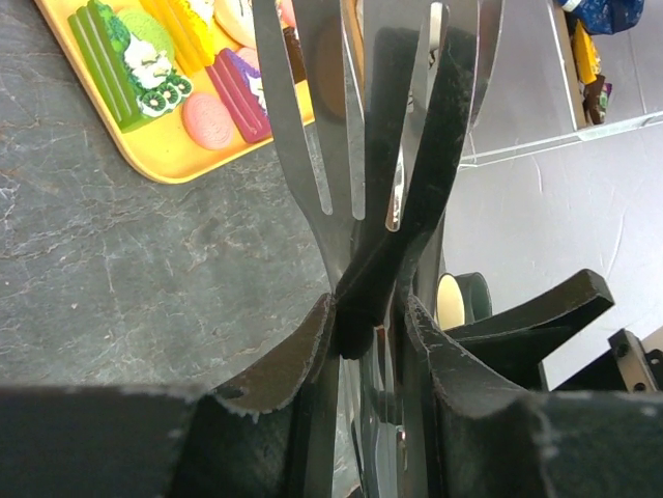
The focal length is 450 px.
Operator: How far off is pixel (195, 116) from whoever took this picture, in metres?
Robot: Around 0.346 metres.
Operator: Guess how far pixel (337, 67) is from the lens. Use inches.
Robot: 4.2 inches.
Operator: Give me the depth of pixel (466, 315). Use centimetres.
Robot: About 54.6 centimetres from the camera.
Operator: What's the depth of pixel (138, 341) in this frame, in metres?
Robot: Approximately 0.293 metres.
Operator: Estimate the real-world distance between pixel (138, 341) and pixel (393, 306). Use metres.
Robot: It comes to 0.219 metres.
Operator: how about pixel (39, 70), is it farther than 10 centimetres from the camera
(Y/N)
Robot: Y.
